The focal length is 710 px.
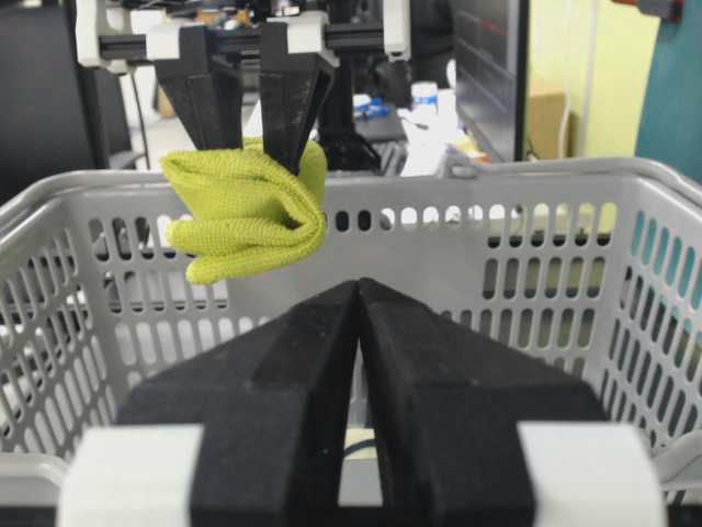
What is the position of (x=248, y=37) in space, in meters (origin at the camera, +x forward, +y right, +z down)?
(0.341, -0.047, -0.113)

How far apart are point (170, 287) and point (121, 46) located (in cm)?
17.6

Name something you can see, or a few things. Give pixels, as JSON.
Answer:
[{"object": "shopping basket", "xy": [527, 187]}]

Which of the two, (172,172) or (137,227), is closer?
(172,172)

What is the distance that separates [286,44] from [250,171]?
0.066m

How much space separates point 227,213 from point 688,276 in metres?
0.240

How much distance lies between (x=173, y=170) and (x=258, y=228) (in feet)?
0.152

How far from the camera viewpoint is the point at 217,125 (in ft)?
1.122

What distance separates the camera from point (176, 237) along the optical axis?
12.02 inches

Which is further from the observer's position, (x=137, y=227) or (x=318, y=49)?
(x=137, y=227)

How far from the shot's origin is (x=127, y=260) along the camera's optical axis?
1.536ft

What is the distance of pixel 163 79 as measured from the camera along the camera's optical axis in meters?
0.335

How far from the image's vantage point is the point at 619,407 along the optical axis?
17.87 inches

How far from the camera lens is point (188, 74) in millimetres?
334

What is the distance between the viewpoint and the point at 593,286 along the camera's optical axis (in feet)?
1.516

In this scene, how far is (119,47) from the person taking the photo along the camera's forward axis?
1.132 ft

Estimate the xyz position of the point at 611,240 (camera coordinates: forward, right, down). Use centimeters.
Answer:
(45.2, 16.8, -2.1)
